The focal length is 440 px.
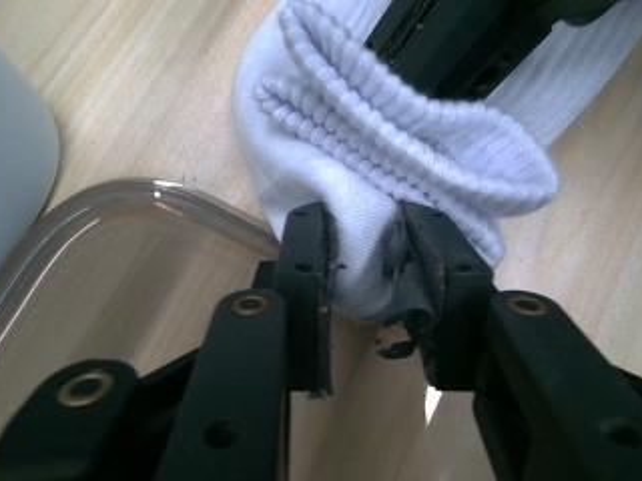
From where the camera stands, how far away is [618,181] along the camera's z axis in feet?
0.43

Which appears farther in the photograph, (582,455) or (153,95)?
(153,95)

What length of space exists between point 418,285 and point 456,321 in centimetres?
1.1

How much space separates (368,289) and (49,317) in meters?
0.09

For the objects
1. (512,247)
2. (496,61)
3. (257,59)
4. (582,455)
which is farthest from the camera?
(512,247)

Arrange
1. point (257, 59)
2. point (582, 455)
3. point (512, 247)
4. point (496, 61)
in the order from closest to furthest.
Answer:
1. point (582, 455)
2. point (496, 61)
3. point (257, 59)
4. point (512, 247)

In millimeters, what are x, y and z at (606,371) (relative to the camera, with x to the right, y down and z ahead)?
(33, 15, 48)

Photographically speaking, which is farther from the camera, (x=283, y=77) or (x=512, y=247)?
(x=512, y=247)

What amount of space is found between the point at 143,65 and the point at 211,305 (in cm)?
7.8

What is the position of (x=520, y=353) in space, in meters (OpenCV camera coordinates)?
(0.024, 0.014, 0.051)

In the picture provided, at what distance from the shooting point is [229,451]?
0.04 metres

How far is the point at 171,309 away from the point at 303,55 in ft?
0.25

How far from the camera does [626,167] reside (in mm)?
133

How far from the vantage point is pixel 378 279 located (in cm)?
8.8

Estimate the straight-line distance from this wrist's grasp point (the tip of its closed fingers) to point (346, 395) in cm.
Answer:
3.5

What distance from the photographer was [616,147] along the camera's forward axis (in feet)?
0.44

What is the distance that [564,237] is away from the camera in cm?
12.8

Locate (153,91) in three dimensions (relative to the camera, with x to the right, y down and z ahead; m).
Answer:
(-0.051, -0.046, 0.135)

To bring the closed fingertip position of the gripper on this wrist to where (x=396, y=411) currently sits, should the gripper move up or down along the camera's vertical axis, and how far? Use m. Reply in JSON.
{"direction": "down", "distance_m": 0.039}

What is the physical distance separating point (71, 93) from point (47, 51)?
1.7 centimetres

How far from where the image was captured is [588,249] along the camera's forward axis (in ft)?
0.42

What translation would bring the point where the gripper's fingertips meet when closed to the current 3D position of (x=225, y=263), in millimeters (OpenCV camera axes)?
(-40, -1, 10)

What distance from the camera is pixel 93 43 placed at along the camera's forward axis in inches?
5.43

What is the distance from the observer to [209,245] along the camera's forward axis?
0.12 meters

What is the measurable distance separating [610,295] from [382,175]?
0.285 ft

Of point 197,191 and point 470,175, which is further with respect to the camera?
point 197,191

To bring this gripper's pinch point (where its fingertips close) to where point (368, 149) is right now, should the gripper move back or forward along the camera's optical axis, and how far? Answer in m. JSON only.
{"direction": "back", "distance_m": 0.027}
